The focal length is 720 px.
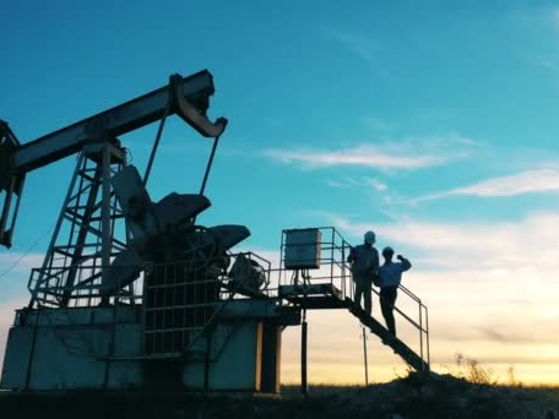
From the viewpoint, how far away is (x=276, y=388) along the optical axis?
16.5 metres

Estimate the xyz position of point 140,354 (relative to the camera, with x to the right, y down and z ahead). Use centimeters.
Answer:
(-309, 323, 1628)

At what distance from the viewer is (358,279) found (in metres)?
15.4

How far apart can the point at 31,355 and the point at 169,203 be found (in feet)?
16.3

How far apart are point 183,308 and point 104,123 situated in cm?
631

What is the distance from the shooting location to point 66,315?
1759 centimetres

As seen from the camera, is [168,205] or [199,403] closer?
[199,403]

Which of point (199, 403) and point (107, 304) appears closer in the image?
point (199, 403)

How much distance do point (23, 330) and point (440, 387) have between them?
34.2 feet

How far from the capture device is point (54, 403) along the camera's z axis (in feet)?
51.1

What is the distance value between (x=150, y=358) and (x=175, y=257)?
244cm

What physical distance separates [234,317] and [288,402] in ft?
8.70

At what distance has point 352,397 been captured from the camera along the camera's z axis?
13.9 m

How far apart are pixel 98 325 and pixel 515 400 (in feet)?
31.1

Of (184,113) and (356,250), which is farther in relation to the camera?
(184,113)

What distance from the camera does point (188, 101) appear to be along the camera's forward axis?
63.5 feet

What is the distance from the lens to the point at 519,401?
43.1 ft

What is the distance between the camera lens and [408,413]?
1265cm

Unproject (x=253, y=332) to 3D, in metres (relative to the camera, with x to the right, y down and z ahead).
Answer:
(-0.57, 2.69, 15.84)

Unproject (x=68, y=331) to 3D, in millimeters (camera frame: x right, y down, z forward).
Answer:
(-5034, 2908, 17505)

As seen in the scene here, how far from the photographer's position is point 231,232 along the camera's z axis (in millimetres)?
17208
